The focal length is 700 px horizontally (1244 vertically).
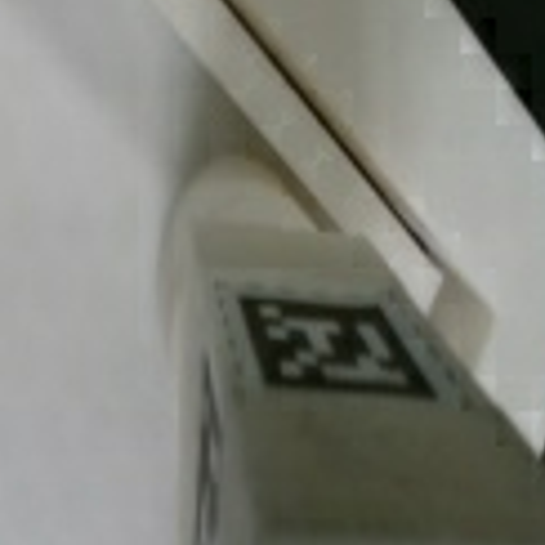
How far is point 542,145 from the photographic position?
0.14 metres

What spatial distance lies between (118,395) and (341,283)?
0.07 metres

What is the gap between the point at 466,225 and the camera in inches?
5.42

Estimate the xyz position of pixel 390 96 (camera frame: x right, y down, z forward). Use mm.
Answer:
(21, -18, 130)

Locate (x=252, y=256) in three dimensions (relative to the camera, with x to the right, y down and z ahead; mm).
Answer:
(-3, -1, 104)

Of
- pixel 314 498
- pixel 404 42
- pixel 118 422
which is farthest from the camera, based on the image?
pixel 118 422

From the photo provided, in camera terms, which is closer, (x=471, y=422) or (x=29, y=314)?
(x=471, y=422)

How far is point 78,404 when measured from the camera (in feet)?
0.49

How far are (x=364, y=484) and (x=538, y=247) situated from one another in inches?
3.44

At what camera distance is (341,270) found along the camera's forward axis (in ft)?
0.35

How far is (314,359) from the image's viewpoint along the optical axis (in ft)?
0.28

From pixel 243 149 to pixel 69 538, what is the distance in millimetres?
61

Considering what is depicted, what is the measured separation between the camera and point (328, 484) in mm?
67

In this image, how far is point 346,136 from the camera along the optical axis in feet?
0.42

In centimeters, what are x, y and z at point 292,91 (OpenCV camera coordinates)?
(0.4, -1.8, 12.6)

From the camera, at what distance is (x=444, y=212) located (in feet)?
0.45

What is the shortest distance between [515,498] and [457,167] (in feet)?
0.23

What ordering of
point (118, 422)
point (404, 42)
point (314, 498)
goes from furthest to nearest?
point (118, 422) > point (404, 42) > point (314, 498)

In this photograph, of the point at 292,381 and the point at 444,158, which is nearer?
the point at 292,381

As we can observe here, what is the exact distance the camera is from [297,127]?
0.13 meters

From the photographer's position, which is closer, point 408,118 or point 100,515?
point 408,118

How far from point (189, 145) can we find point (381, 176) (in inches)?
1.59
